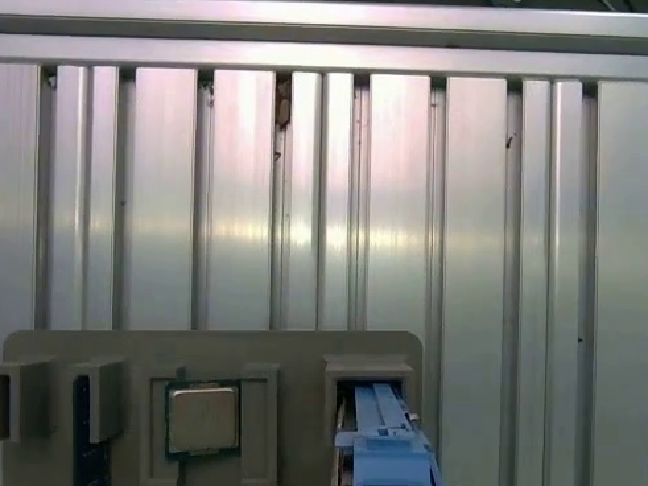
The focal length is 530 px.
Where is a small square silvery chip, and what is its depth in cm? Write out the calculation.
Position in the image: (202, 414)
Endpoints: (166, 420), (238, 420)
Apparent span = 238 − 166 = 72 px
True span ≈ 3.3 cm
Depth = focal length × true span / apparent span = 530 × 3.3 / 72 = 24.3 cm
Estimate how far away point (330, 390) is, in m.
0.225
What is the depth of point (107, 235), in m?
0.266
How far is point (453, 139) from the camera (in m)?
0.272
